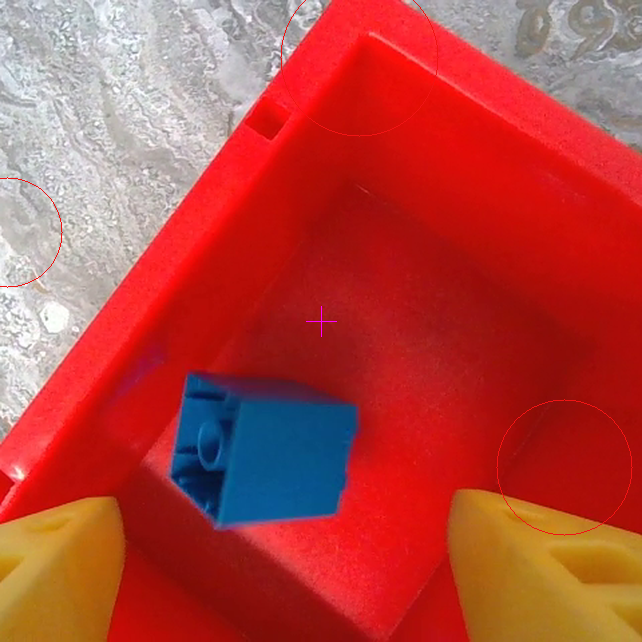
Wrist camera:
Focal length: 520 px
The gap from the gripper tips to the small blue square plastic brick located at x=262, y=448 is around 3 centimeters.
